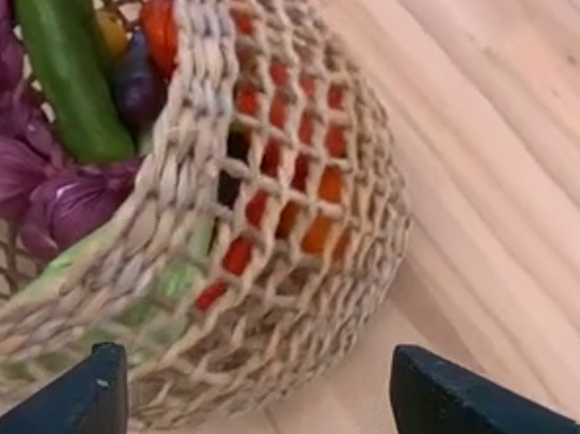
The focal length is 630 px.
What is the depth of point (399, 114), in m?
0.491
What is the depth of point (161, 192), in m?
0.260
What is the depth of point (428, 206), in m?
0.465
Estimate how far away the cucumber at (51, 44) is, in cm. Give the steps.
Physical span ≈ 4.0 cm
Edges: (28, 54), (88, 30)
Apparent span = sqrt((88 - 28)^2 + (54 - 30)^2) = 65 px
Distance = focal length * physical span / apparent span = 630 * 4.0 / 65 = 38.8 cm
